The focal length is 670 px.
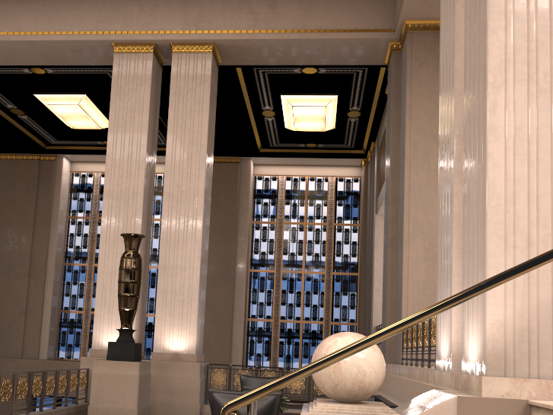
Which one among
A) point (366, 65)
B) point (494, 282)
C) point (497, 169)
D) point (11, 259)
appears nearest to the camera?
point (494, 282)

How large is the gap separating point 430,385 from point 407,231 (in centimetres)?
468

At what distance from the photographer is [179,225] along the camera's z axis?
36.2 feet

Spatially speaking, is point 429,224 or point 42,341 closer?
point 429,224

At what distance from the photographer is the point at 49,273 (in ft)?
58.8

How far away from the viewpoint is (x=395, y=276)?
420 inches

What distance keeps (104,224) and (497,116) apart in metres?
7.99

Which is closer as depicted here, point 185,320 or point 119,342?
point 119,342

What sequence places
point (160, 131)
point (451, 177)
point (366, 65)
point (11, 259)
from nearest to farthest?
point (451, 177), point (366, 65), point (160, 131), point (11, 259)

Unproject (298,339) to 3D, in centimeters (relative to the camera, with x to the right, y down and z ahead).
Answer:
(59, 352, 1775)

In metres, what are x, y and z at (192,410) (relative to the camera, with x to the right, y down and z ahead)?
(-1.30, 3.14, 10.09)

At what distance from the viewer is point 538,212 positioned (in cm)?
430

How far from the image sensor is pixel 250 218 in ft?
60.4

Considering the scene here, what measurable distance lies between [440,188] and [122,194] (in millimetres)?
6567

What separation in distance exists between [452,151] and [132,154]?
701cm

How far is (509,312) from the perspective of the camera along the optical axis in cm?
417

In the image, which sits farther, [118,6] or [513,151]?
[118,6]

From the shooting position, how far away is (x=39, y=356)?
17465 millimetres

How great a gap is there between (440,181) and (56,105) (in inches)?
427

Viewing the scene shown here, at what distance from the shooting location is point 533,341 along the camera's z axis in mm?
4125

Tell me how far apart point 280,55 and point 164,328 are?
5163mm

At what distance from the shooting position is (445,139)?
19.3 ft

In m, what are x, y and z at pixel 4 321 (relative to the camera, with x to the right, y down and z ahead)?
(-7.40, 3.08, 17.64)
